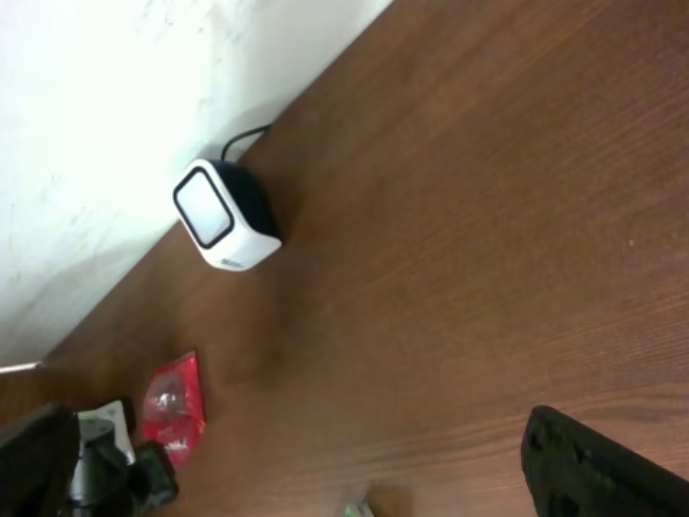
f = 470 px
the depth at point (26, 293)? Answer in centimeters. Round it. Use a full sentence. The camera is separated from point (26, 293) by 73 centimeters.
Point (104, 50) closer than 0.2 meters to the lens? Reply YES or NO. NO.
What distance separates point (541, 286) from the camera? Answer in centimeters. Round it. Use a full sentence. Point (541, 286) is at a depth of 38 centimeters.
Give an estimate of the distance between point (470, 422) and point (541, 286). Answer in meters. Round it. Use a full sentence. Taking depth into account, point (470, 422) and point (541, 286) are 0.13 meters apart.
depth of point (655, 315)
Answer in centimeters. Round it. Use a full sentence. Point (655, 315) appears at a camera distance of 34 centimeters.
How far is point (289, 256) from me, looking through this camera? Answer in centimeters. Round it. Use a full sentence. Point (289, 256) has a depth from the camera of 55 centimeters.
